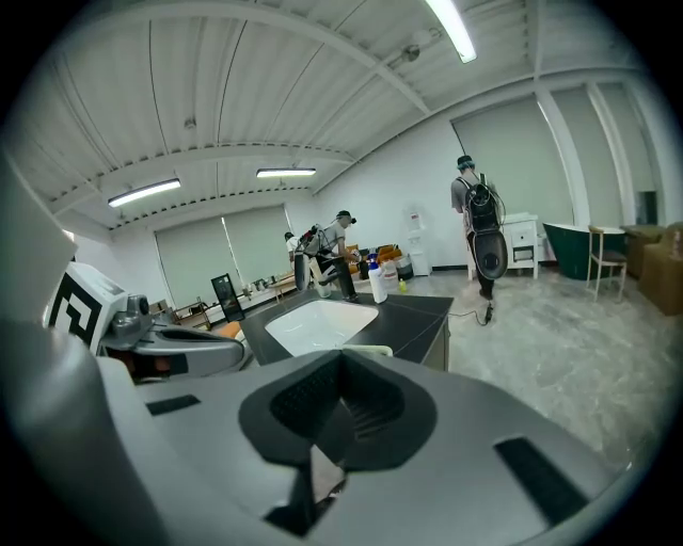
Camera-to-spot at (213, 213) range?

3.03 m

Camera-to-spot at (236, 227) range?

3.47 m

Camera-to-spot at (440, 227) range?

2.42 m

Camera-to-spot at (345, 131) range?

2.21 m

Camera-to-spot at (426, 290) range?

2.09 m

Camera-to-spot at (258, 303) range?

3.49 m

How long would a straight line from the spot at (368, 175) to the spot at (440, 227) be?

1.80 m

